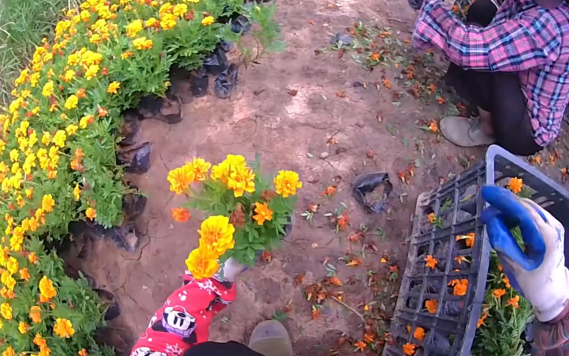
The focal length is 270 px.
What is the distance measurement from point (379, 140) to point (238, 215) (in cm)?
53.5

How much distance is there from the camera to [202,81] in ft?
2.320

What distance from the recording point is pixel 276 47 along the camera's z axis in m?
0.612

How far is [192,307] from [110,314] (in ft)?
1.110

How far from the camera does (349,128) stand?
69.9cm

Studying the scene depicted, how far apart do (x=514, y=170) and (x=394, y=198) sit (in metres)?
0.319

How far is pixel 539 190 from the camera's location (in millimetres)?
391

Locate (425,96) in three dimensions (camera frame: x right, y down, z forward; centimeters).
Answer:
(43.7, -26.4, 74.8)

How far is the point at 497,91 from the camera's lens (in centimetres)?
52.5

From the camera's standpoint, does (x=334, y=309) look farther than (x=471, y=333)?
Yes

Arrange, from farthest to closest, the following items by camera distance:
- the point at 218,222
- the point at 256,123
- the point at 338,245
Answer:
the point at 256,123 → the point at 338,245 → the point at 218,222

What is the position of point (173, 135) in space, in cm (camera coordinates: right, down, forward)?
(-31.1, -12.0, 71.1)

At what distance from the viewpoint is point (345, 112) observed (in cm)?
71.7

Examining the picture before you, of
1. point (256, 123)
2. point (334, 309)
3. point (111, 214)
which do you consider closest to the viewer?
point (111, 214)

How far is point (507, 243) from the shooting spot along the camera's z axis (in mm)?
186

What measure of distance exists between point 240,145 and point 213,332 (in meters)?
0.451

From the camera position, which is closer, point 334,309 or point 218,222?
point 218,222

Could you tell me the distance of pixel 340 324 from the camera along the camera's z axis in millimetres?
517

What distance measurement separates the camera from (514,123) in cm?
54.8

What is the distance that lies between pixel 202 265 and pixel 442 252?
17.16 inches

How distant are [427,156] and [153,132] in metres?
0.785

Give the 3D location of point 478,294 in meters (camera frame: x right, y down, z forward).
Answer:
(0.271, 0.161, 0.283)
